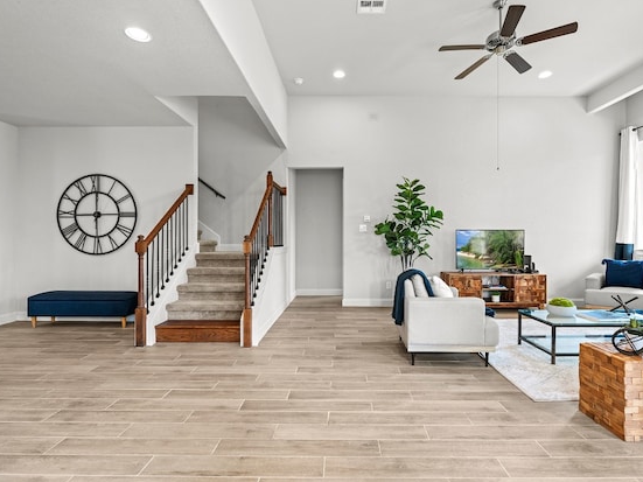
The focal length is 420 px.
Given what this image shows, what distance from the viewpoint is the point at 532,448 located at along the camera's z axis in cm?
232

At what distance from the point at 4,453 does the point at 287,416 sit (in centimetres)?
158

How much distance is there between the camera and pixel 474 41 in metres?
5.27

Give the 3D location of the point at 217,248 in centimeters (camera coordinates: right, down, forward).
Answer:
(-184, 12, 758)

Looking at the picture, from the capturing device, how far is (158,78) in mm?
4366

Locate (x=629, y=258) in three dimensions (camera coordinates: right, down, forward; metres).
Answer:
(5.05, 0.29, 6.70)

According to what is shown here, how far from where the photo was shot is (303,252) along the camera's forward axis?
8.70 metres

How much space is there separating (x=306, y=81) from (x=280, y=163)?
1.47 meters

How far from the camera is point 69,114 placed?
18.8 ft

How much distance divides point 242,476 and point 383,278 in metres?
5.48

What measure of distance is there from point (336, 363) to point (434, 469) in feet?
6.24

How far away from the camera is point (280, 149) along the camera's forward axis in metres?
7.46

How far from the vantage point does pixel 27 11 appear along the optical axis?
3080 millimetres

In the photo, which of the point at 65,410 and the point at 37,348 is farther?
the point at 37,348

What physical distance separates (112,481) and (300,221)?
6776 mm

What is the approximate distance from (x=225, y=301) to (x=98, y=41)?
3079mm

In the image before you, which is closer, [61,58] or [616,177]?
[61,58]

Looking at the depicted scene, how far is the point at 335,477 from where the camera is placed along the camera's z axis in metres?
2.08

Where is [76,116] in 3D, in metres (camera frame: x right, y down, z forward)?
(-3.27, -1.67, 5.80)

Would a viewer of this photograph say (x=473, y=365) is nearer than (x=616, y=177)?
Yes

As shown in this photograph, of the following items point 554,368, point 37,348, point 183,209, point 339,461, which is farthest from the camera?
point 183,209

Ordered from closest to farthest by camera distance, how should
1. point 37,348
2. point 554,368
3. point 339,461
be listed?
point 339,461
point 554,368
point 37,348

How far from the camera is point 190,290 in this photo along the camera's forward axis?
5.51 meters
